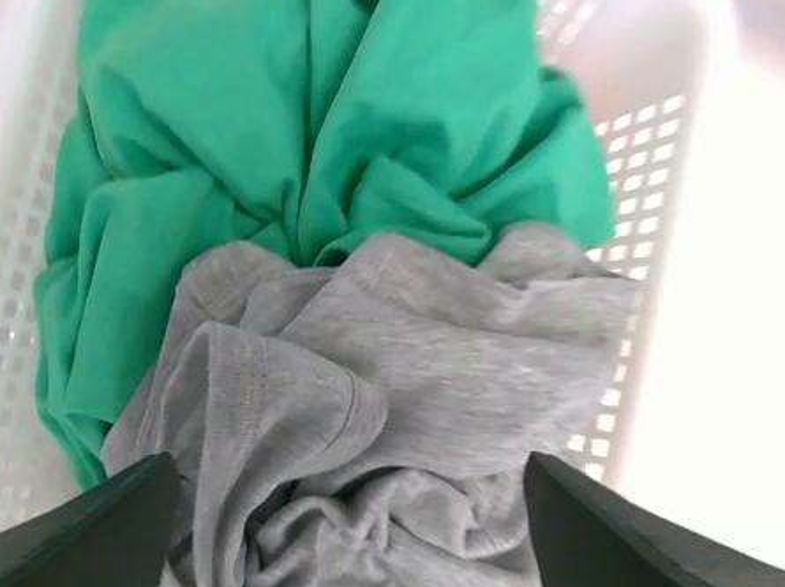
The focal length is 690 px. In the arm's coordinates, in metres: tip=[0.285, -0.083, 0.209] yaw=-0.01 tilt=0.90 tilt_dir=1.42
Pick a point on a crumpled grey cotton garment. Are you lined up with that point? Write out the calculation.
Crumpled grey cotton garment: at (388, 395)
Going straight down, the gripper lands at: (327, 452)
Offset right in the image ~ 0.019 m
Offset up in the image ~ 0.015 m
Image right, in the arm's axes = (cos(yaw), sin(yaw)) = (cos(-0.01), sin(-0.01)) = (1.000, -0.010)
Image up, in the arm's axes = (-sin(yaw), cos(yaw)) = (0.010, 1.000)
Move = offset right * image right + offset up * image up = 0.019 * (1.000, -0.010) + 0.015 * (0.010, 1.000) = (0.019, 0.015) m
Target = tip + move = (0.285, -0.083) + (0.019, 0.015) = (0.304, -0.068) m
Distance to move = sqrt(0.019**2 + 0.015**2) = 0.024 m
Lined up (within 0.02 m)? 0.024 >= 0.02, so no
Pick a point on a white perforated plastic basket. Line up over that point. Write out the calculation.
White perforated plastic basket: at (657, 166)
Going straight down, the gripper lands at: (327, 452)
Offset right in the image ~ 0.147 m
Offset up in the image ~ 0.109 m
Image right, in the arm's axes = (cos(yaw), sin(yaw)) = (cos(-0.01), sin(-0.01)) = (1.000, -0.010)
Image up, in the arm's axes = (-sin(yaw), cos(yaw)) = (0.010, 1.000)
Move = offset right * image right + offset up * image up = 0.147 * (1.000, -0.010) + 0.109 * (0.010, 1.000) = (0.148, 0.108) m
Target = tip + move = (0.285, -0.083) + (0.148, 0.108) = (0.433, 0.025) m
Distance to move = sqrt(0.148**2 + 0.108**2) = 0.183 m
Lined up before the move (within 0.02 m)? 0.183 >= 0.02, so no
